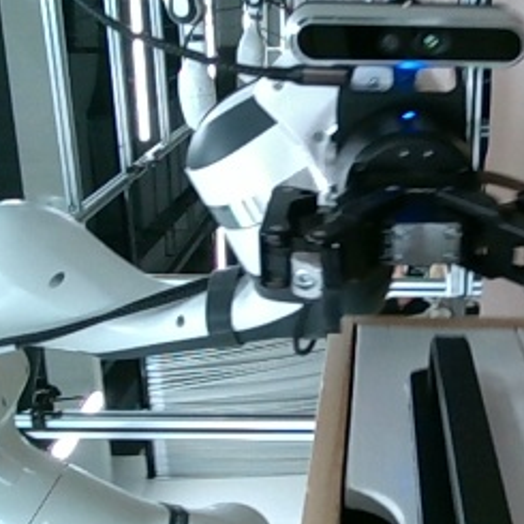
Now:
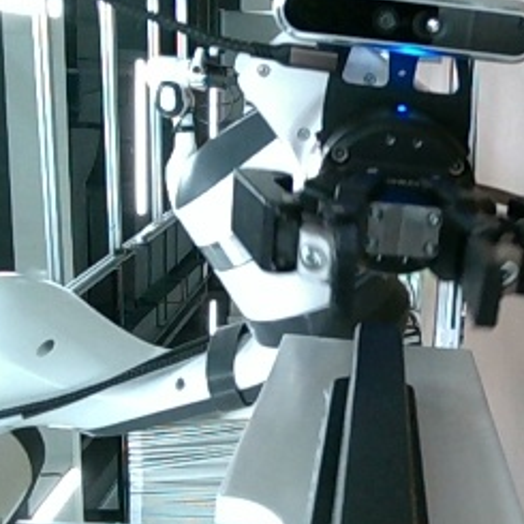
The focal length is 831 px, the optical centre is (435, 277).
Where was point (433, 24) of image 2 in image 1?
moved
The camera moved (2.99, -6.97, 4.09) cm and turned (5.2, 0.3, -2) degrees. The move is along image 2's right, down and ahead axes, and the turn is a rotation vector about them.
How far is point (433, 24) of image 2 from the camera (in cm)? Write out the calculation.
Match in image 1: it moved, so can't triangulate
Depth by eye: about 30.4 cm
